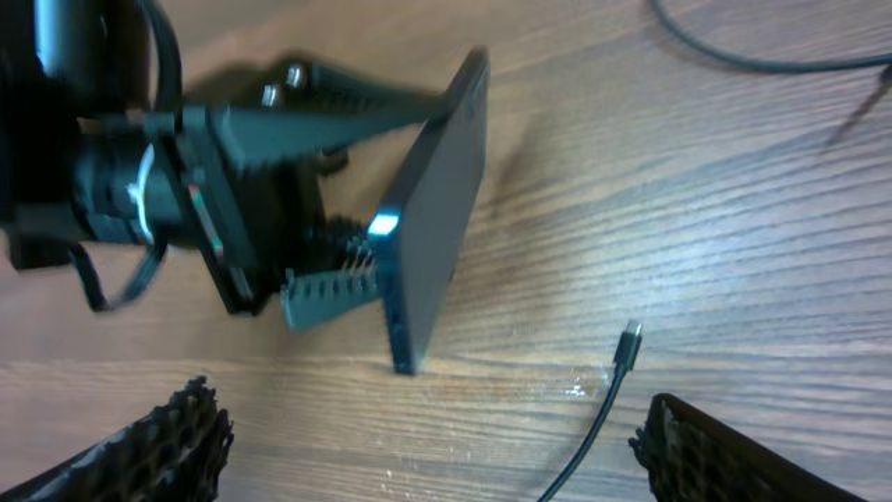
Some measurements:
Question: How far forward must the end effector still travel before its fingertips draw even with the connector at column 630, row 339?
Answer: 15.3 centimeters

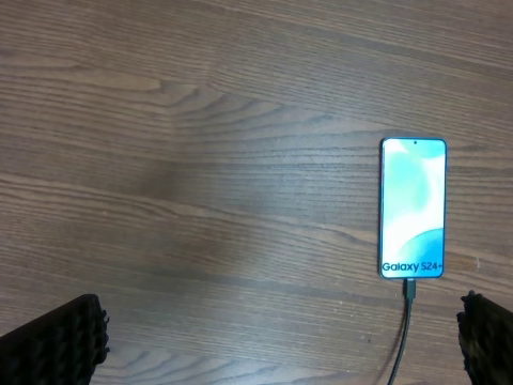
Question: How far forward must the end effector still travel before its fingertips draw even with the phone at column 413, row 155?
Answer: 29.4 centimeters

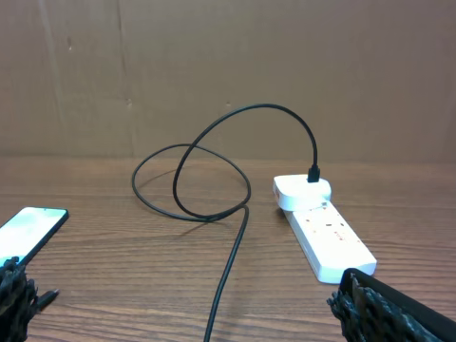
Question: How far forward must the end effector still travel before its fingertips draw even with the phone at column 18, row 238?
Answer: 24.8 centimeters

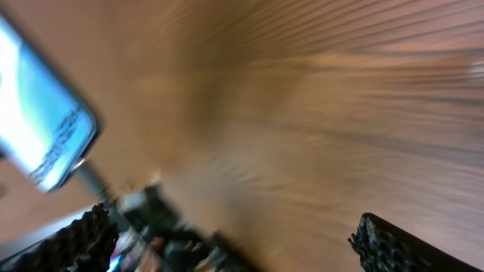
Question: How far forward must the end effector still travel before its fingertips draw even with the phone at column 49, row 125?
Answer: 5.0 centimeters

